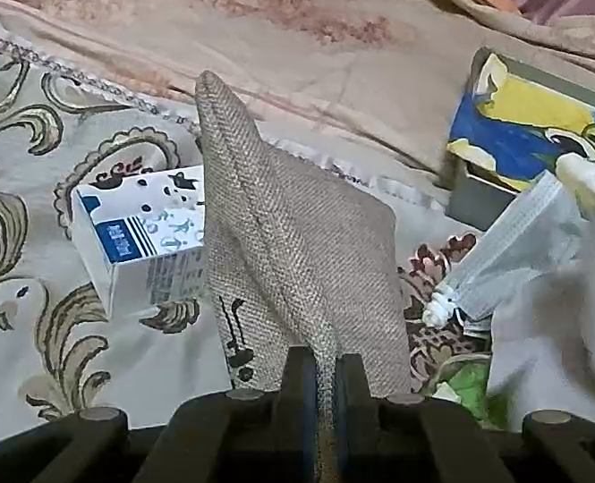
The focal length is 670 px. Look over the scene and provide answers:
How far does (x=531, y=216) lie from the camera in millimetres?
320

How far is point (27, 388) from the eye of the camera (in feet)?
0.832

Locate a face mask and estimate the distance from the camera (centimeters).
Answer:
[506,254], 32.9 centimeters

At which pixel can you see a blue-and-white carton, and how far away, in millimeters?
(138, 244), 295 millimeters

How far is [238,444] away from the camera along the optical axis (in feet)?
0.308

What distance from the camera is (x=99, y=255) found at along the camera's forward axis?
293 millimetres

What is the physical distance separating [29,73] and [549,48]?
1.737ft

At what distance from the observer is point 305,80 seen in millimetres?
506

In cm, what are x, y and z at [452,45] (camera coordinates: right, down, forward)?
(15.2, -19.2, 62.5)

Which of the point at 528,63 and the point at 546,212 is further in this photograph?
the point at 528,63

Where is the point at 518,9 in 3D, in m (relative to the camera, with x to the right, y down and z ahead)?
(0.240, -0.252, 0.670)

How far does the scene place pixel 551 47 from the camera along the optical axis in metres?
0.665

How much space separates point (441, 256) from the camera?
1.251 feet

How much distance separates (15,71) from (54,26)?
0.070 meters

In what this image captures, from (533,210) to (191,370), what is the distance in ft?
0.595

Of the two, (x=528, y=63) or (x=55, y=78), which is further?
(x=528, y=63)

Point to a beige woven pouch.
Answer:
(291, 237)

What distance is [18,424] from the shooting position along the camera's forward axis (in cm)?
24.1

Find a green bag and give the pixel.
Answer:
(460, 380)

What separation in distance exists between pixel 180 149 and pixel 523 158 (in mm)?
266
